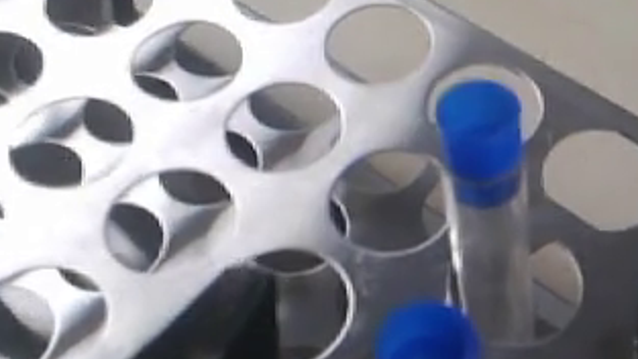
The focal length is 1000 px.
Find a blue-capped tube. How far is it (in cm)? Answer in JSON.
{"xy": [480, 113], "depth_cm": 13.6}
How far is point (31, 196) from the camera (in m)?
0.17
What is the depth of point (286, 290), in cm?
16.6
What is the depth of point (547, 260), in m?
0.17
